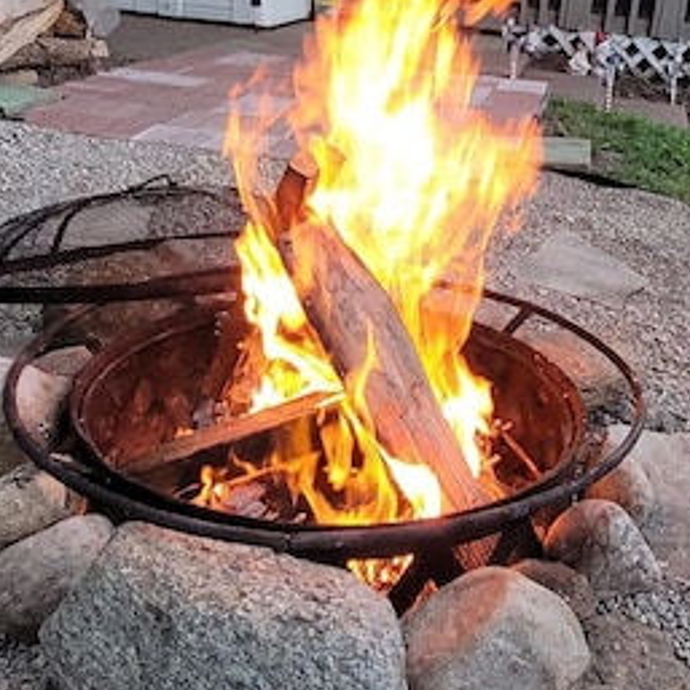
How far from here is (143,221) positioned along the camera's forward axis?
2.59 m

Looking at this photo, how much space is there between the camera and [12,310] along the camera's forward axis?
254 centimetres

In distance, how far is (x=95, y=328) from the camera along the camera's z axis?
2.23 metres

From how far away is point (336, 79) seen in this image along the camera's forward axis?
2.36m

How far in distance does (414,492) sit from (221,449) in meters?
0.34

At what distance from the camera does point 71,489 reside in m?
1.64

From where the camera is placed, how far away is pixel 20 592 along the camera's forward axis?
5.05ft

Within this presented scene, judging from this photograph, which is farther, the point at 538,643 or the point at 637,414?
the point at 637,414

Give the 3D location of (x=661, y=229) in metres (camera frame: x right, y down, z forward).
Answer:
(1.09, -0.40, 3.53)

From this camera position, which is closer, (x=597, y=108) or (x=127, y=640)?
(x=127, y=640)

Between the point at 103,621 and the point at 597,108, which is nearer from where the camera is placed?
the point at 103,621

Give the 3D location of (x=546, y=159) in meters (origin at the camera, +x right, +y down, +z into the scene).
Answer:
(0.82, -0.75, 4.14)

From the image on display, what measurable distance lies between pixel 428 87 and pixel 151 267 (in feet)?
2.48

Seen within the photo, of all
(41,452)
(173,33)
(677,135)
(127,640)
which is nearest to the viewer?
(127,640)

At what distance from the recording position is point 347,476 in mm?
1879

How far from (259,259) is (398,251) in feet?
1.15

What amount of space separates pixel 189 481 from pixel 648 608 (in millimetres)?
787

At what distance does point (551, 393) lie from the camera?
1.95 m

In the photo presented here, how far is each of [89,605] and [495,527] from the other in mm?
552

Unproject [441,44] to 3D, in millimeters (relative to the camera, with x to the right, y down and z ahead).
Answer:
(241, -748, 2526)

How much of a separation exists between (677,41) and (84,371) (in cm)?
515

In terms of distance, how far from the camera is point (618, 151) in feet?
14.9

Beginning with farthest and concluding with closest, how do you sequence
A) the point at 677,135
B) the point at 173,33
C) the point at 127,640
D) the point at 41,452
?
the point at 173,33 > the point at 677,135 > the point at 41,452 > the point at 127,640
